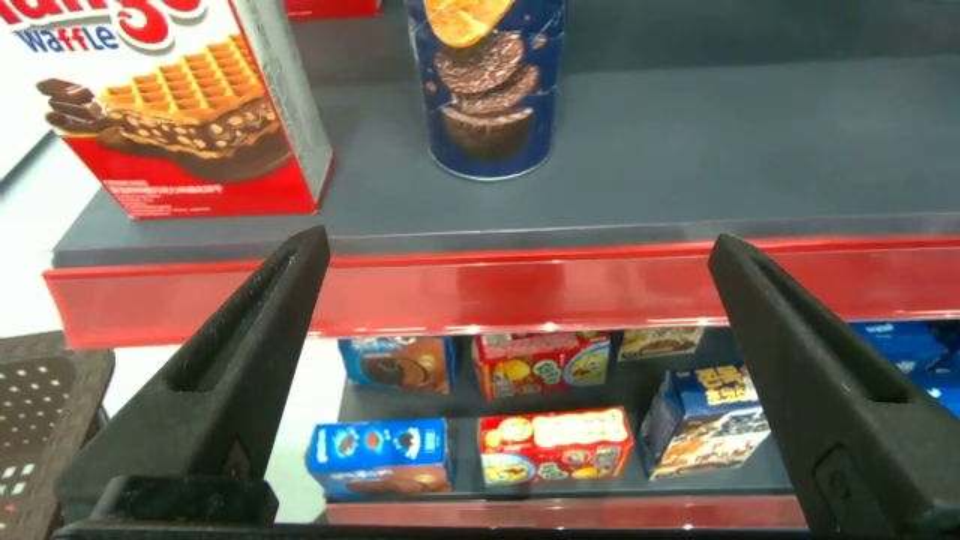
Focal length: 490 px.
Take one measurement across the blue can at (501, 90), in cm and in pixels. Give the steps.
Actual size ≈ 6.1 cm
Edges: (423, 90), (555, 90)
Size in the image = 555 − 423 = 132 px
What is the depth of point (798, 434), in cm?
9.1
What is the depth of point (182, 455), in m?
0.069
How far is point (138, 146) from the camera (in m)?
0.211
